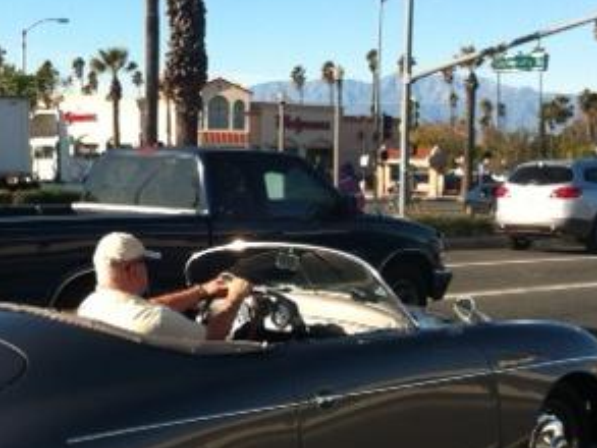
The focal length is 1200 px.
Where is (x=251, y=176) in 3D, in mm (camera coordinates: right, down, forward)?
(-383, -389, 9745)

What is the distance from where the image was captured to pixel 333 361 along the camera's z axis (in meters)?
4.46

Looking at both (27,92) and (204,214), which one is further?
(27,92)

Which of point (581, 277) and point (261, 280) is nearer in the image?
point (261, 280)

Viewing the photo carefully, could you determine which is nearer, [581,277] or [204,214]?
[204,214]

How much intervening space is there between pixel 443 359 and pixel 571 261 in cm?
1636

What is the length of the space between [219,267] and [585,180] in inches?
698

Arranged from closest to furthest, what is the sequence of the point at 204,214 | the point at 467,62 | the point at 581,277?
the point at 204,214, the point at 581,277, the point at 467,62

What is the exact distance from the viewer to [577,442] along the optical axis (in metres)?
5.55

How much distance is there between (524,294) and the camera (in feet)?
48.7

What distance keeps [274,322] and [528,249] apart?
19.5 metres

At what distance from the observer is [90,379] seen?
3.81 m

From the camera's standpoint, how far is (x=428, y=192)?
73.6 meters

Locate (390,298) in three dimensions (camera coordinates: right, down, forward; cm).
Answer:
(38, 31, 506)

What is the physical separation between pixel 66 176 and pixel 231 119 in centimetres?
2428

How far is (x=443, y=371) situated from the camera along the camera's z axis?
4.79 metres

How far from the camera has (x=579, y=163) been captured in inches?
899

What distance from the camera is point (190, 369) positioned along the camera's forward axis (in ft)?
13.3

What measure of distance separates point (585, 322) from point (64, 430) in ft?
31.1

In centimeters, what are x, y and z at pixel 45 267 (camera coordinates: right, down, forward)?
(-167, 29, 785)

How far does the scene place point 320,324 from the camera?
5197mm

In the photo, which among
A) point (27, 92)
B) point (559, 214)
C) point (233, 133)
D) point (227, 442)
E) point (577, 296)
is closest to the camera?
point (227, 442)

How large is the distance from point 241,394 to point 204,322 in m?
1.10
